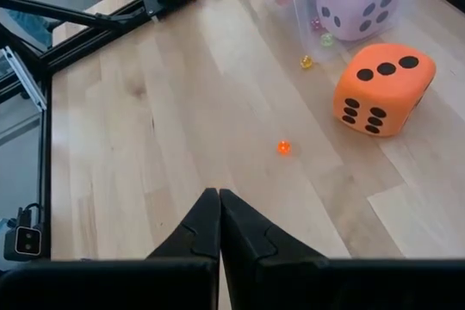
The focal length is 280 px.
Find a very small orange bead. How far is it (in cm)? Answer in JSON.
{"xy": [284, 146], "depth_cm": 38.6}
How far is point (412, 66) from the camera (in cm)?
29.5
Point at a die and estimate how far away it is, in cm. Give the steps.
Position in the image: (387, 77)
Opposite edges: (347, 67), (415, 106)
Apparent size = √((415 - 347)² + (106 - 67)²) = 78 px
Physical size ≈ 8.1 cm
Depth = focal length · physical size / apparent size = 280 · 8.1 / 78 = 29.1 cm
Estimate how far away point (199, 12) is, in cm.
58.9
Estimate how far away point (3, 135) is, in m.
2.078
